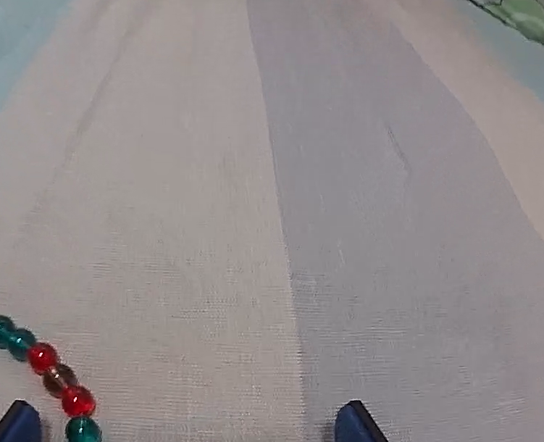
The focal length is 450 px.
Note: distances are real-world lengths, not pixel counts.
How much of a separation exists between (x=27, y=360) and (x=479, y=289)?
0.175 metres

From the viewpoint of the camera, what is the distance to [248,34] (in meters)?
0.303

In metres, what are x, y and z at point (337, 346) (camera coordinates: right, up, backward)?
(0.023, -0.041, -0.144)

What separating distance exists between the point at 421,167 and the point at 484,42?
320mm

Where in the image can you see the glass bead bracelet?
(7, 394)

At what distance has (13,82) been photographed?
22.4 centimetres

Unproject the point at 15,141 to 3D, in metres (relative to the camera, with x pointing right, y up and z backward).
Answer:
(-0.120, 0.042, -0.187)

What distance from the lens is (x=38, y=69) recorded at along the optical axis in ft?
0.780

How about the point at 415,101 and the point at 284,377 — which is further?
the point at 415,101

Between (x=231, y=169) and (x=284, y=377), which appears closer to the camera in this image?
(x=284, y=377)

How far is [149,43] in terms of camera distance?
273 millimetres

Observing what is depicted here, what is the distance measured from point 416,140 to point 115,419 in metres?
0.207

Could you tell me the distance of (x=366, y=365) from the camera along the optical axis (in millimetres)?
141

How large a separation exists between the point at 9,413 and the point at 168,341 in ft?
0.184

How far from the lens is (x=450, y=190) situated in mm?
216

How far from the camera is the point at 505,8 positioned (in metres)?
0.537

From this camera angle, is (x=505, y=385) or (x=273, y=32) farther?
(x=273, y=32)

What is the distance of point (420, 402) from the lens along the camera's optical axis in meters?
0.136
